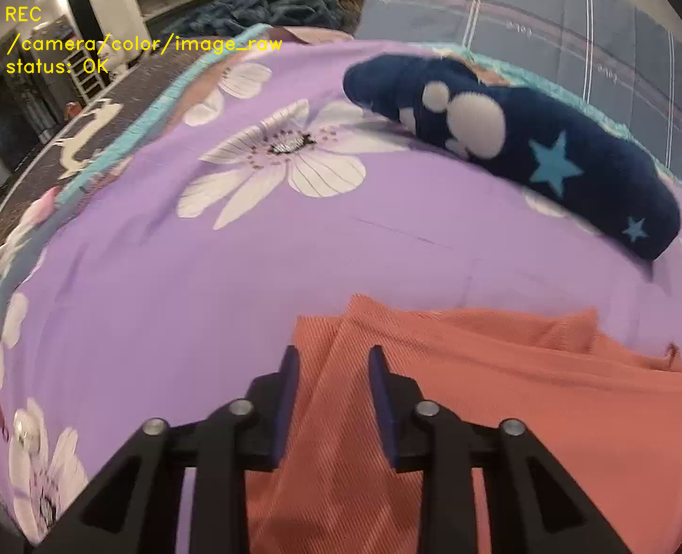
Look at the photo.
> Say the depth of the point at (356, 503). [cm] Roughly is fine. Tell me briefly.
The point at (356, 503) is at a depth of 10 cm.
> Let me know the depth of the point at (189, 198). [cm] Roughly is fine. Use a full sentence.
The z-distance from the camera to the point at (189, 198) is 27 cm.
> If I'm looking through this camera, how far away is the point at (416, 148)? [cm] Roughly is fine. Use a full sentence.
The estimated depth of the point at (416, 148) from the camera is 26 cm.
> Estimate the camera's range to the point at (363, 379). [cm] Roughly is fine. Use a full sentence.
Measured from the camera, the point at (363, 379) is 13 cm away.
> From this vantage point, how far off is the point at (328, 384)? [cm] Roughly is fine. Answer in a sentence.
The camera's distance to the point at (328, 384) comes out to 13 cm.
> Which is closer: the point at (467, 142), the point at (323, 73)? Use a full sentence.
Between the point at (467, 142) and the point at (323, 73), the one closer to the camera is the point at (467, 142).
